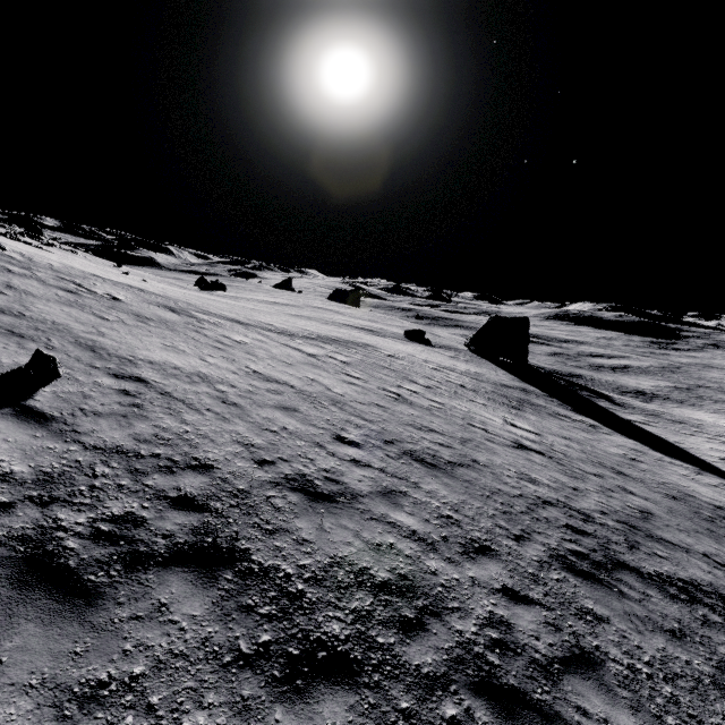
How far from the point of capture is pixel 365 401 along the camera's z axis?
13820 millimetres

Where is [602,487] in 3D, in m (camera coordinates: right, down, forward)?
(8.58, 4.48, 12.98)

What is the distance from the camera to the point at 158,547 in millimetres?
5125

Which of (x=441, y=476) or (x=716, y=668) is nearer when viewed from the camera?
(x=716, y=668)

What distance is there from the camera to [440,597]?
5840mm

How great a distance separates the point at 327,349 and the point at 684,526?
1695 cm

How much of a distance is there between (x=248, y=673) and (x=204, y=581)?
130cm

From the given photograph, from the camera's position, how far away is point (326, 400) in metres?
12.6

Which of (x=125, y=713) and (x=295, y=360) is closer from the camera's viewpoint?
(x=125, y=713)

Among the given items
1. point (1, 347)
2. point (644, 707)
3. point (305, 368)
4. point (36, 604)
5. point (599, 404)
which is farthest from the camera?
point (599, 404)

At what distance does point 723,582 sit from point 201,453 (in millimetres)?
13358

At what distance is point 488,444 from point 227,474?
32.2 feet

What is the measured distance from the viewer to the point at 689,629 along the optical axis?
7148 millimetres

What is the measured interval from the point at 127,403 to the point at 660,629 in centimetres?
1185

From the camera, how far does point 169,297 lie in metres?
22.5

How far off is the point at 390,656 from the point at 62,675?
3.55 meters

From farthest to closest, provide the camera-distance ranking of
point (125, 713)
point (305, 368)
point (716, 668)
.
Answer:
point (305, 368)
point (716, 668)
point (125, 713)

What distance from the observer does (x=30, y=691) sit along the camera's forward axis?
3332mm

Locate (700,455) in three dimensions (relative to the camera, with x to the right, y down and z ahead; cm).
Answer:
(2268, 627, 2431)

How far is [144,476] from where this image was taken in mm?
6332

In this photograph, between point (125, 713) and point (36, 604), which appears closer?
point (125, 713)

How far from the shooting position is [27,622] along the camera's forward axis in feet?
12.5

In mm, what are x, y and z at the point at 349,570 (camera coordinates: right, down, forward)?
(-208, 3322, 5793)
